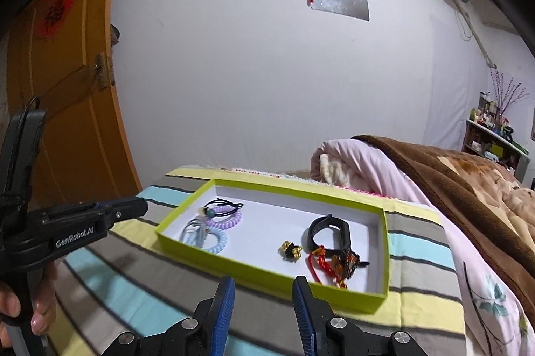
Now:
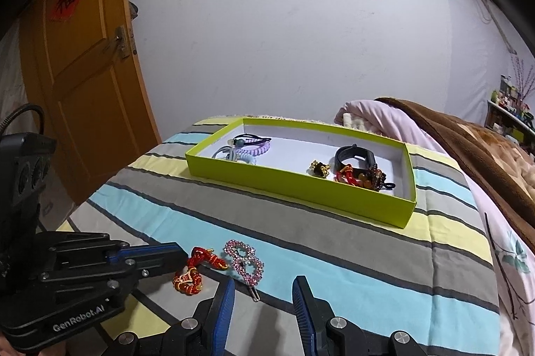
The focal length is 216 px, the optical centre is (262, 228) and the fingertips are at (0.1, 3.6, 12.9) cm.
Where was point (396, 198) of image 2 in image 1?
[367, 294]
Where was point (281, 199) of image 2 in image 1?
[250, 289]
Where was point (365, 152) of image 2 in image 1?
[340, 223]
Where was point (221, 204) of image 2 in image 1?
[191, 291]
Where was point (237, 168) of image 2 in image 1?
[206, 256]
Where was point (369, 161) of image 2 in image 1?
[344, 236]
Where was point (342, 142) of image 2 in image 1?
[317, 209]
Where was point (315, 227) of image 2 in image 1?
[284, 322]
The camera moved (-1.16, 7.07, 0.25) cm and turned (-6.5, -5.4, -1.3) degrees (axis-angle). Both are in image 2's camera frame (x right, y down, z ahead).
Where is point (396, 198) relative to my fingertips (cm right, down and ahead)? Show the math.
Match in image 1: (367, 294)
Lens distortion: too large to triangulate
Estimated depth ≈ 16.6 cm
Right of the camera ≈ 12.1 cm
Down from the camera ≈ -2.7 cm
From the fingertips = (right, down, depth) − fingertips = (12.1, -2.7, 16.6) − (0.1, 3.6, 12.9) = (12.0, -6.3, 3.7) cm
If I closed now, would that point be between the fingertips? no
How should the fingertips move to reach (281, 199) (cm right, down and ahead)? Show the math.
Match in image 1: (250, 289)
Lens distortion: small
With the camera's turn undone = (250, 289) rotated by (6.5, 5.4, 1.3) degrees = (269, 263)
Disparity in y = 263 − 199 = 64 px
Pixels from centre = 263 − 228 = 35 px
Depth = (focal length × move down − pixels from centre × move ahead) ÷ disparity = (216 × 7.07 − 35 × 0.25) ÷ 64 = (1527.12 − 8.75) ÷ 64 = 1518.37 ÷ 64 = 23.7 cm
Right of the camera = (x − centre x) × depth ÷ focal length = (281 − 262) × 23.7 ÷ 216 = 2.1 cm
Down from the camera = (y − centre y) × depth ÷ focal length = (199 − 228) × 23.7 ÷ 216 = -3.2 cm
From the fingertips = (right, down, depth) − fingertips = (2.1, -3.2, 23.7) − (0.1, 3.6, 12.9) = (2.0, -6.8, 10.8) cm
If I closed now, would that point be between the fingertips? no
